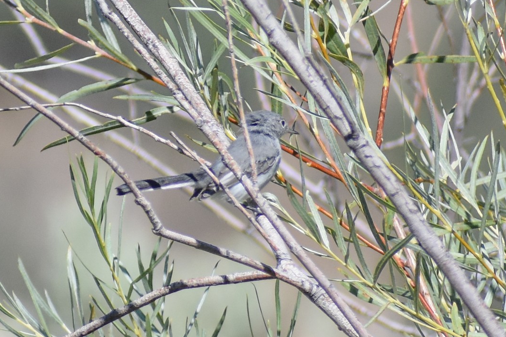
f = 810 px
what is distance of the narrow green leaf @ x=115, y=125 to the camera
In cm, please. Answer in JSON. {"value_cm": 48.0}
Distance of the thin twig @ x=390, y=66 from the lens? In cm, please. Answer in JSON. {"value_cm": 43.0}
